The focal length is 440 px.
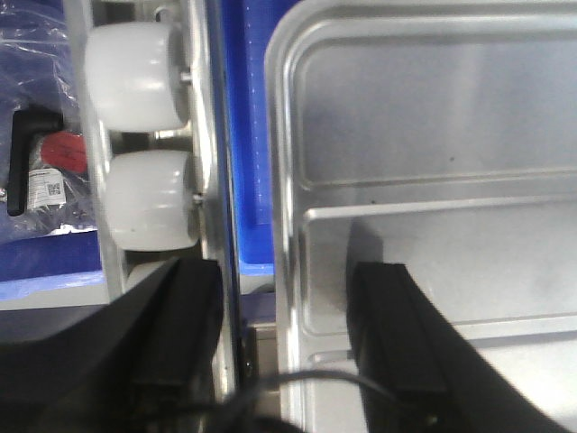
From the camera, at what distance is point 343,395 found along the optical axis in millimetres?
142

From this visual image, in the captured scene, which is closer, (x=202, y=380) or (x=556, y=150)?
(x=202, y=380)

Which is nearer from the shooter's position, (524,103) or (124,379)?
(124,379)

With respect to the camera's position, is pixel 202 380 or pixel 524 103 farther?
pixel 524 103

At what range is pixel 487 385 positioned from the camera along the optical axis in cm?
7.0

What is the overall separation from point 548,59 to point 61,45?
1.665 ft

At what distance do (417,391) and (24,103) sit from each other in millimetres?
583

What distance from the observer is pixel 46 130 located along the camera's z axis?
543 mm

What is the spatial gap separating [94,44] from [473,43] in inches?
4.02

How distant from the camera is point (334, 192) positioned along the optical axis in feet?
0.401

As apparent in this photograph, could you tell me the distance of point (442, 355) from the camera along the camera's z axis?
78 millimetres

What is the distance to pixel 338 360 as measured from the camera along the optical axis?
0.450 ft

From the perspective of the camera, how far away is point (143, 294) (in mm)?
92

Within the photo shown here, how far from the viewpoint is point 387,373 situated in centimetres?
7.6

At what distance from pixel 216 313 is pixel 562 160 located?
0.339ft

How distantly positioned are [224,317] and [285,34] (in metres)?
0.088

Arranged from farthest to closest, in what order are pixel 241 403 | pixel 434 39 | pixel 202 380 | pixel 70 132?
pixel 70 132
pixel 434 39
pixel 202 380
pixel 241 403

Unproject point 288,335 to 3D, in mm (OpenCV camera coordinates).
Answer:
(3, 41, 133)

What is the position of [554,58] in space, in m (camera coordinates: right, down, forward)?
(0.072, -0.036, 0.116)

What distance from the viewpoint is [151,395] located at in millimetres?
76

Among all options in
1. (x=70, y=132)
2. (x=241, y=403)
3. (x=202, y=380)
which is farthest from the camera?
(x=70, y=132)

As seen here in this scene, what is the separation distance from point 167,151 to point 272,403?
3.60 inches

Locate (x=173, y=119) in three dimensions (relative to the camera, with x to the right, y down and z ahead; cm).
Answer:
(-3.1, -2.3, 13.2)
